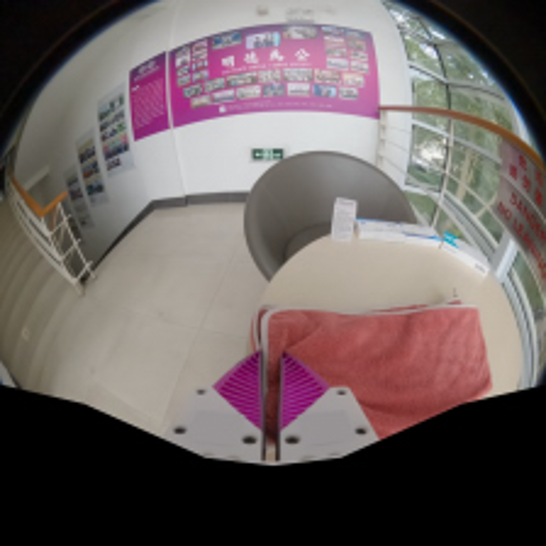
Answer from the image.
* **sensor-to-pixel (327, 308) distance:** 294 mm
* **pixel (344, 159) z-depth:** 912 mm
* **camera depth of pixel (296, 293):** 319 mm
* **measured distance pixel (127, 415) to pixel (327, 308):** 1194 mm
